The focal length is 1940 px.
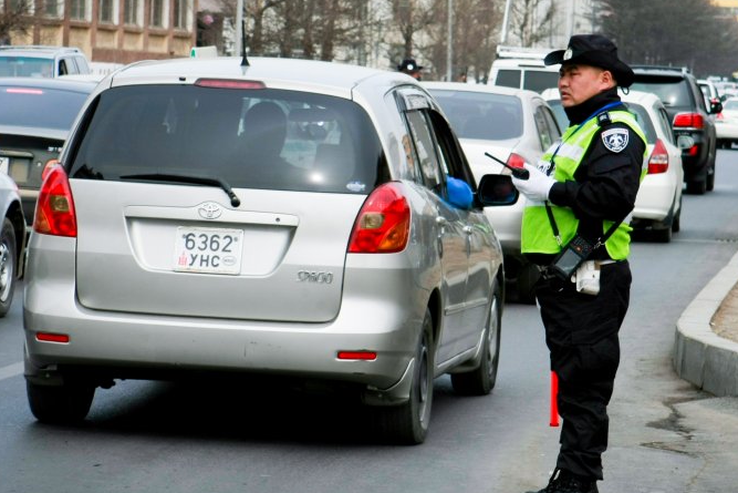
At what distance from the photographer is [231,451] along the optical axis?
8588mm

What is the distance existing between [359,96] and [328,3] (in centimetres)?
5968

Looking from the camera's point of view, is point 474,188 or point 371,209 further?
point 474,188

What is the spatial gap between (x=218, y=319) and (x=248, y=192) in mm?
563

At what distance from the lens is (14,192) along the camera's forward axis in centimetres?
1409

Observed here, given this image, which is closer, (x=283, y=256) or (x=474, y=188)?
(x=283, y=256)

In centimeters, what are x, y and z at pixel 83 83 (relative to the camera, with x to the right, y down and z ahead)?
(-280, -160, 1906)

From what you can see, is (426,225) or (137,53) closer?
(426,225)

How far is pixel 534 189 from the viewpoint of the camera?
721 cm

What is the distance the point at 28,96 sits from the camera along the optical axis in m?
18.3

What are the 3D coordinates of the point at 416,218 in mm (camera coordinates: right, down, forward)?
(212, -123, 8617)

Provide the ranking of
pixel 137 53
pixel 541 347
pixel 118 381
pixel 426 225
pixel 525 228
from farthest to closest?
pixel 137 53 > pixel 541 347 > pixel 118 381 > pixel 426 225 > pixel 525 228

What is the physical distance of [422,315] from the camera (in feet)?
28.2

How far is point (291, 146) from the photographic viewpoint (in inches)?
336

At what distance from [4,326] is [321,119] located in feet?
17.6

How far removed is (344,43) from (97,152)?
202 ft

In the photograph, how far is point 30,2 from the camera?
52844 millimetres

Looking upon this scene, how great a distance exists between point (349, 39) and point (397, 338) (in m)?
62.2

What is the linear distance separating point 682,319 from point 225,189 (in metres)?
5.01

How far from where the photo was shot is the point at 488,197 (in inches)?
326

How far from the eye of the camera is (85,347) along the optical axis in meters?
8.46

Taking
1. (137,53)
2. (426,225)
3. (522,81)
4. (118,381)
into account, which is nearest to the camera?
(426,225)

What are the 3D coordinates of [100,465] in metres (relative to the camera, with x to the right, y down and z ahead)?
(-1.12, 0.91, 8.14)
